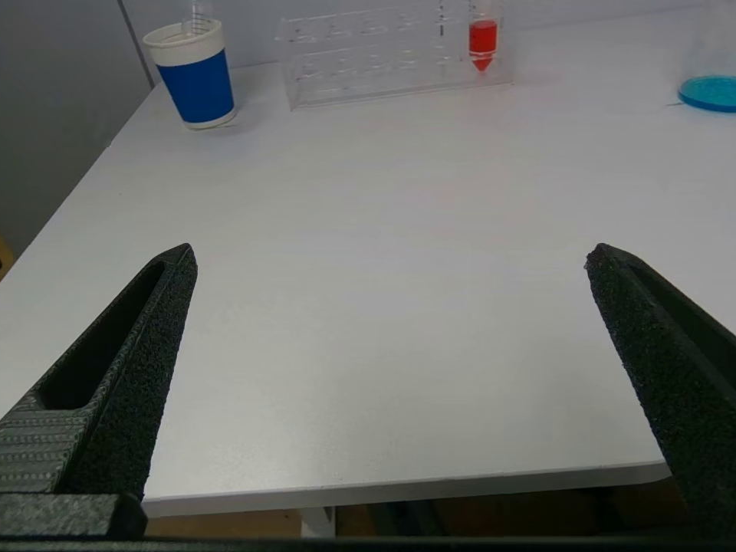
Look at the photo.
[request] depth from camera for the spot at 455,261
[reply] ~12.7 inches
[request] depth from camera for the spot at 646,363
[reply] ~3.8 inches
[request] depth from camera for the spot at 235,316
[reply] ~12.0 inches
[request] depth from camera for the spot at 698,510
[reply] ~3.2 inches
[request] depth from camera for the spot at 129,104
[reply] ~29.5 inches
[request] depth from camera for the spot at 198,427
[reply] ~9.7 inches
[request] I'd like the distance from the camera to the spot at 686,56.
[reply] ~21.1 inches
